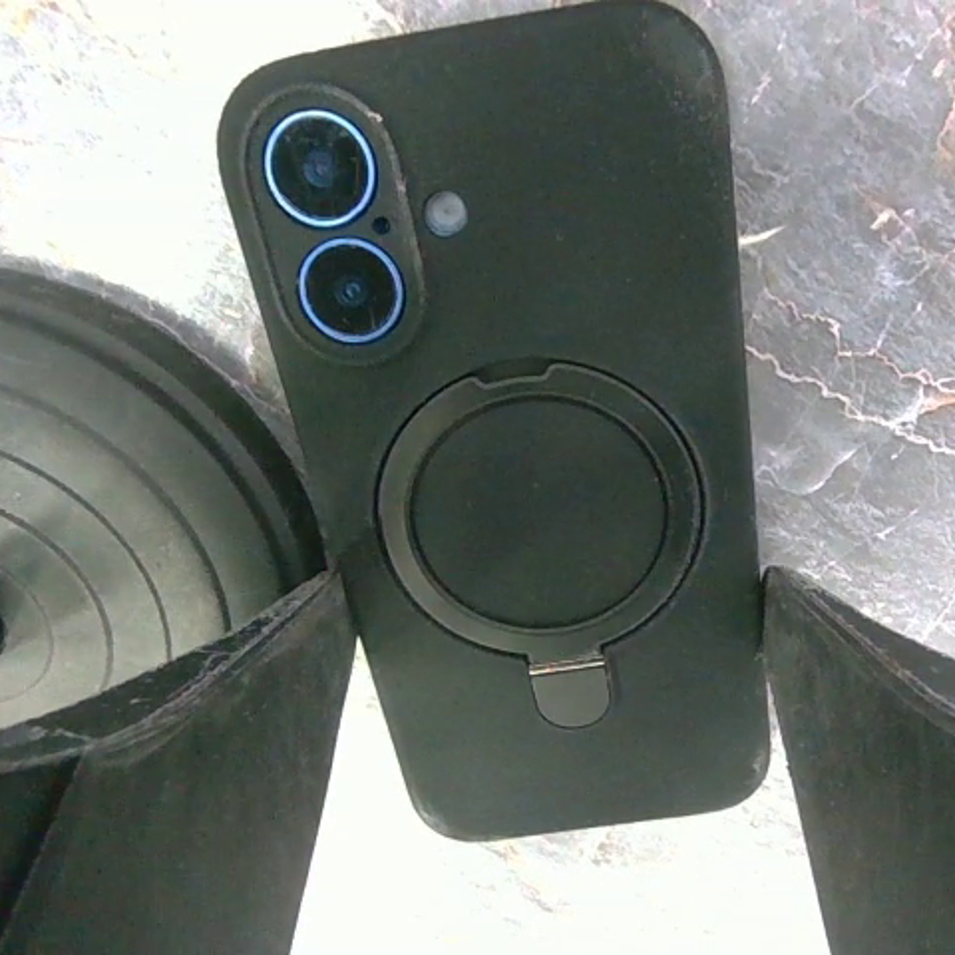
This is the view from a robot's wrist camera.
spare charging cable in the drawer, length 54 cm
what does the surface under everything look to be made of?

It looks like veined stone or a marble-effect material.

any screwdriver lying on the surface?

No, no screwdriver.

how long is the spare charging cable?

54 cm

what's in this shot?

A phone in a dark case lies camera side up on a marbled grey and white surface between two black gripper fingers, with a round ridged black object to the left.

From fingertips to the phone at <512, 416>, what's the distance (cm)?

about 3.8 cm

